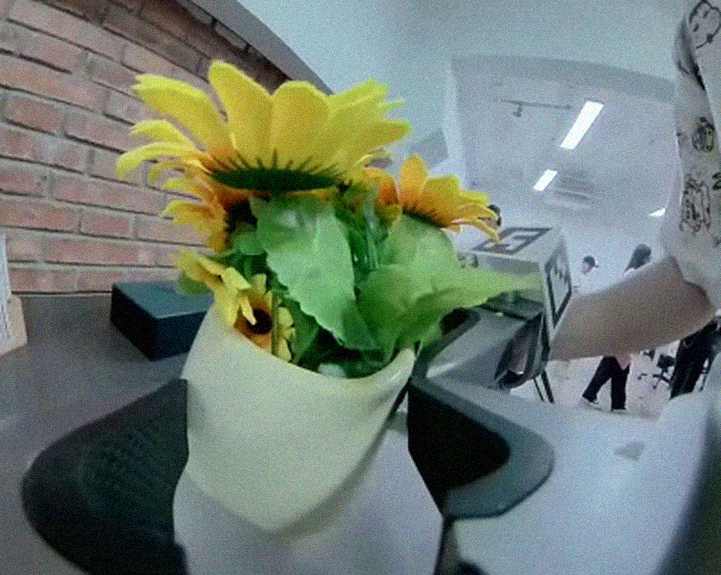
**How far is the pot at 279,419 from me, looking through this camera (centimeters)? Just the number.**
6.7

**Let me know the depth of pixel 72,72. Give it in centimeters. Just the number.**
20.9

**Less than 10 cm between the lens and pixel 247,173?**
Yes.

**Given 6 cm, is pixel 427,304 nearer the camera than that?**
No.

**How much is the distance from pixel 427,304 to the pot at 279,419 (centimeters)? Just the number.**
5.3

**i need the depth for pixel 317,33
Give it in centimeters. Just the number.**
56.5

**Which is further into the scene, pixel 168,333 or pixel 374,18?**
pixel 374,18

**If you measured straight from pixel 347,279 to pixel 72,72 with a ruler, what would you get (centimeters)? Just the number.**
60.7

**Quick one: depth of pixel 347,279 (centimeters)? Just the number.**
8.3

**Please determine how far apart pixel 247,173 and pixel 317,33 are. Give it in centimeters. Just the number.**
84.4

